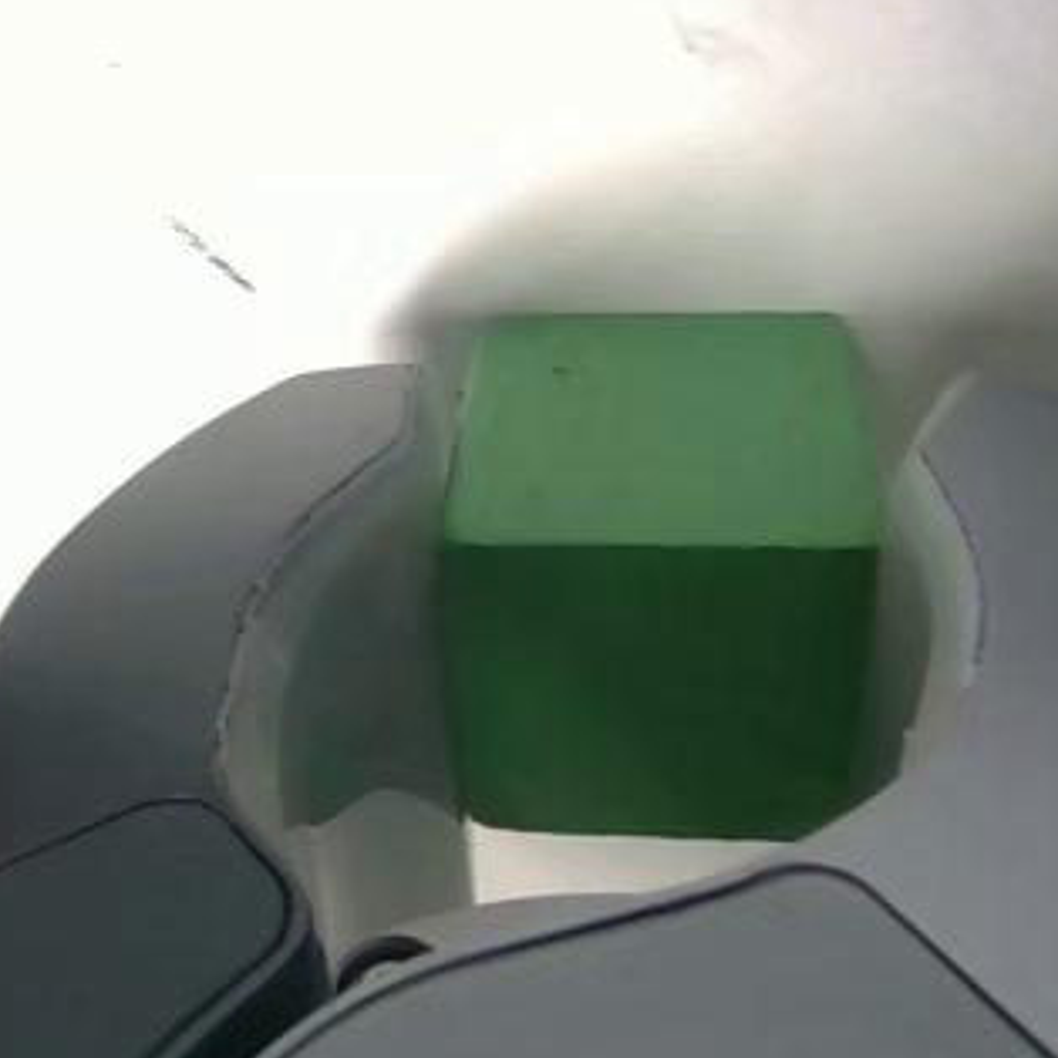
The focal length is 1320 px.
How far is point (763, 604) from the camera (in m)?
0.110
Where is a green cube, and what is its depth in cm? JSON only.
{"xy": [658, 567], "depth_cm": 11.0}
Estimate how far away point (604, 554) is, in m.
0.111
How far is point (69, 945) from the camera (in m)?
0.069
